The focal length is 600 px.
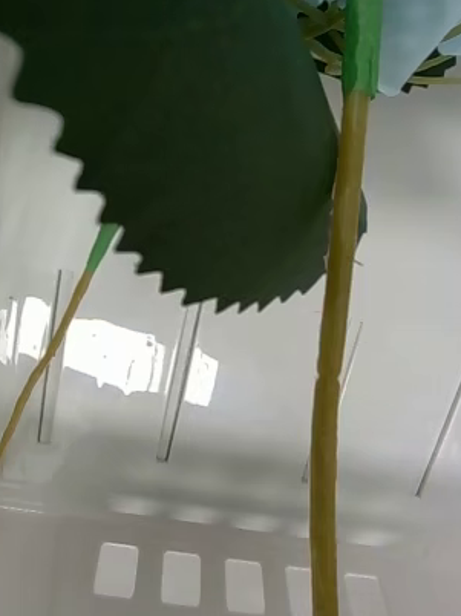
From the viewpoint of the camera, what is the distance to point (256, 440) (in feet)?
0.808

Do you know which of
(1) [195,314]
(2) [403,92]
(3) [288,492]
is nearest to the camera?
(2) [403,92]

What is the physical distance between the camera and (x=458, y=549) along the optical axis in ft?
0.899

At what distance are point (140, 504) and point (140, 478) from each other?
0.042 feet

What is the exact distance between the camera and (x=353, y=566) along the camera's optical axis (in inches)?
10.42

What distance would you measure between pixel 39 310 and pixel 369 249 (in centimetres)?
12.1

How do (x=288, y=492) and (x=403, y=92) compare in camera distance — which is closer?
(x=403, y=92)

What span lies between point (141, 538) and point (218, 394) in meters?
0.070

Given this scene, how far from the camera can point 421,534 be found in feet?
0.888

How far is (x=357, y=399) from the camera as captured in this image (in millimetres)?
241

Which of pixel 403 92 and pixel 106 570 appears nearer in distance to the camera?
pixel 403 92

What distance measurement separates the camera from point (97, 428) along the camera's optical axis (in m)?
0.240

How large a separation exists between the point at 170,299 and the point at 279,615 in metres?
0.128

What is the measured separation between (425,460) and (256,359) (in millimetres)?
86

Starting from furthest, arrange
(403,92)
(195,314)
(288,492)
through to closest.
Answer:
(288,492) → (195,314) → (403,92)

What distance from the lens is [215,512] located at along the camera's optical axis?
10.24 inches

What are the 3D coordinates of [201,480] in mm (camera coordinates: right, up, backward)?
(-12, -69, -253)

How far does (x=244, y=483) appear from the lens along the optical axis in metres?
0.255

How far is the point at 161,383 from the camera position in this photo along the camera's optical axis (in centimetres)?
23.3

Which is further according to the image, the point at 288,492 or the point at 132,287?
the point at 288,492

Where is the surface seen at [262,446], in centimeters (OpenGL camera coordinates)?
(1.3, -5.5, -24.8)

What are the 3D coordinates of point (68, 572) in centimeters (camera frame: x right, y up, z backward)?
(-6.2, -10.0, -23.7)

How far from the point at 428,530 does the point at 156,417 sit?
129 mm
